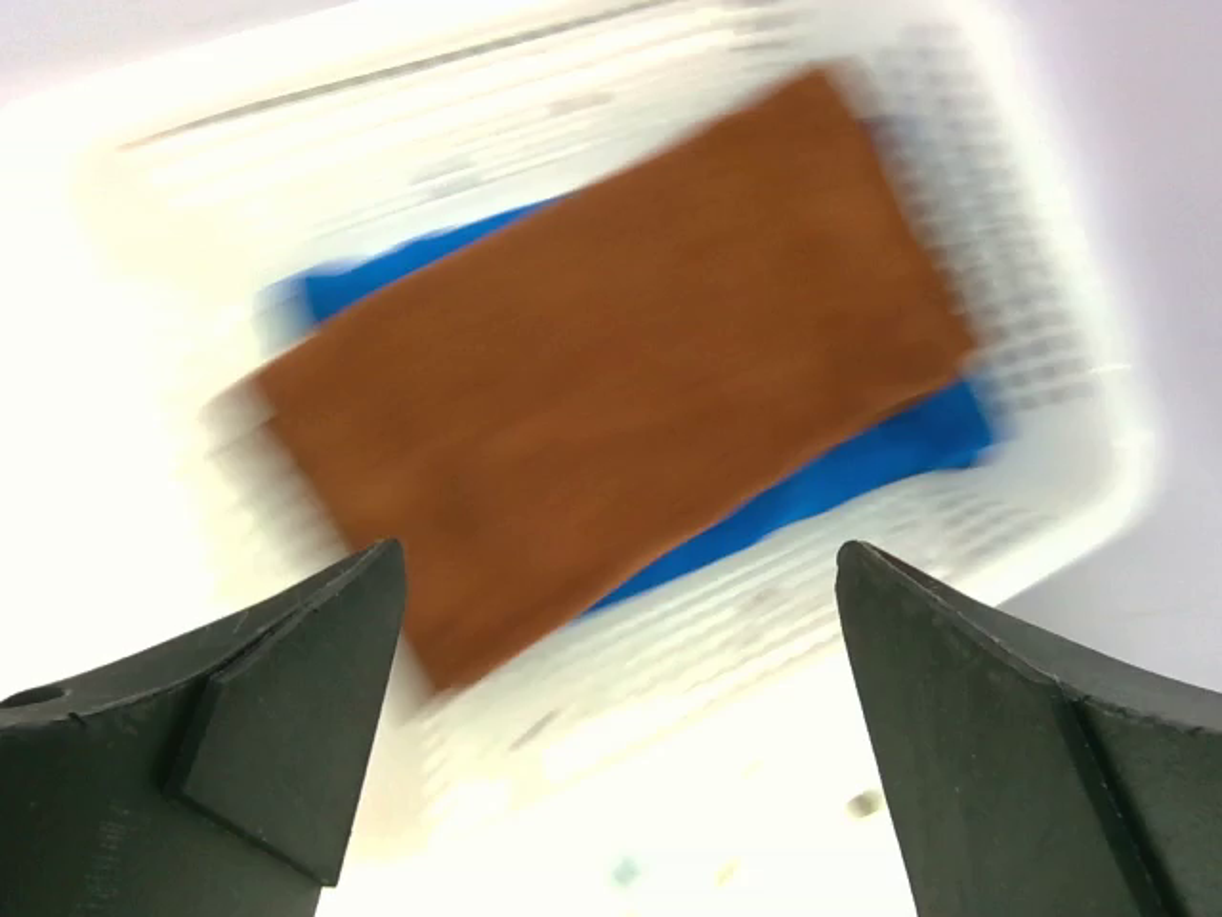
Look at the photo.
Prompt: What's the z-distance of the blue towel located at (940, 434) from the camera?
Response: 33.5 cm

Prompt: I'm curious how wide the brown towel located at (566, 396) is.
Response: 14.8 cm

Prompt: how long the brown towel located at (566, 396) in real life
Response: 26.1 cm

